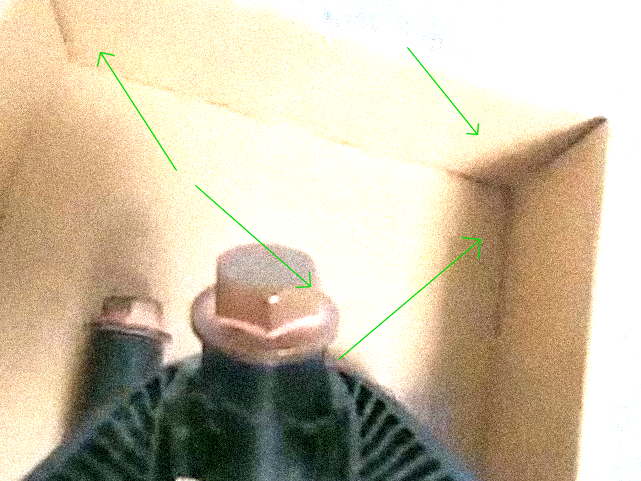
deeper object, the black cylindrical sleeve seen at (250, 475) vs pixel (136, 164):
pixel (136, 164)
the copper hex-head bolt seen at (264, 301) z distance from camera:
0.10 meters
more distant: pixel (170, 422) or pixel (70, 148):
pixel (70, 148)
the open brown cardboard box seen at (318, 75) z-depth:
0.21 meters
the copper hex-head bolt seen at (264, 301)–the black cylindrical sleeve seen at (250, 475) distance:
0.03 meters
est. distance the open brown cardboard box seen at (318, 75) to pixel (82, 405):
0.11 meters
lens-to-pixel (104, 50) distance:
0.21 meters
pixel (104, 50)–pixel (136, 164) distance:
0.03 meters
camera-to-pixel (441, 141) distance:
0.22 meters
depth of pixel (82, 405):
0.19 meters
